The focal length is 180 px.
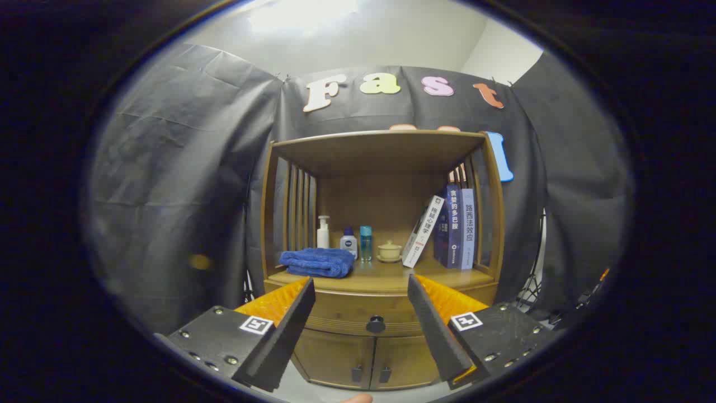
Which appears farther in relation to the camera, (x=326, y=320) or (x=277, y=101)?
(x=277, y=101)

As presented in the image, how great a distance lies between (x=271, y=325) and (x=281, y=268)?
1.411 ft

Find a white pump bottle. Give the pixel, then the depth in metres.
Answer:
(323, 231), 0.654 metres

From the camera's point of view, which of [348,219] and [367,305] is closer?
[367,305]

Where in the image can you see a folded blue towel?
(317,262)

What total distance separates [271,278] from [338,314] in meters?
0.19

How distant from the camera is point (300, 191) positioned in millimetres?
599

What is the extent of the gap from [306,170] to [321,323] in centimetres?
56.3

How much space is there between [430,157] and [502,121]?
2.549 feet

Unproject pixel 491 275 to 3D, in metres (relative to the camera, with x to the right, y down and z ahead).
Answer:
(0.304, 0.179, 0.323)

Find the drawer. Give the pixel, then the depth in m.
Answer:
[358,313], 0.320 m

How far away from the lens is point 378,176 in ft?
2.43

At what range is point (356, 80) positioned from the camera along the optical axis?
86.9 cm

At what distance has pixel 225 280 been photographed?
0.60m

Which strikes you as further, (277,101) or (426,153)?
(277,101)

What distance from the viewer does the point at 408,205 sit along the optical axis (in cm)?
71.5

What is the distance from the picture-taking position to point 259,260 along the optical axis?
724mm

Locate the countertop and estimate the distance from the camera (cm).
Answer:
(386,280), 41.2 cm

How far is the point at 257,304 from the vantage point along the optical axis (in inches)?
3.44

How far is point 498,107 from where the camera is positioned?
0.72m

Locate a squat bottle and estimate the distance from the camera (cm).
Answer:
[348, 242], 65.2 cm

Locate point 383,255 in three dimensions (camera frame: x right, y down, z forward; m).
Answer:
(0.072, 0.180, 0.602)
